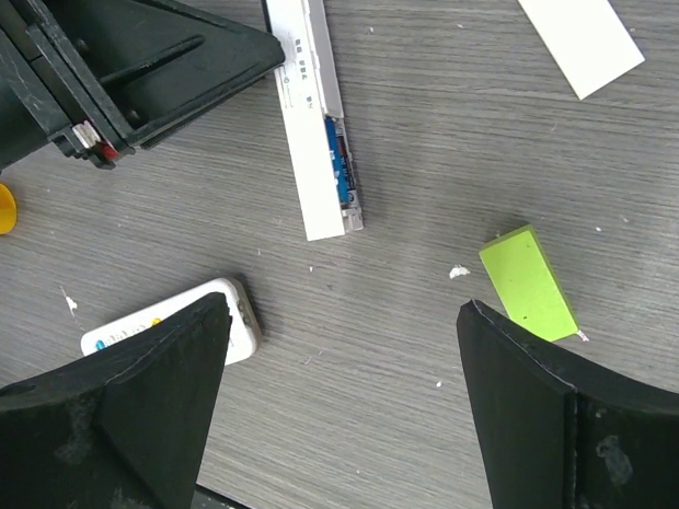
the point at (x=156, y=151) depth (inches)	11.9
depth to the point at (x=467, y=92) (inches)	9.0
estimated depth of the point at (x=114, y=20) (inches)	7.4
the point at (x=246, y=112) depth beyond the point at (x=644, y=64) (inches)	2.9
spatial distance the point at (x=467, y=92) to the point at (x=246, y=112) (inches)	4.9
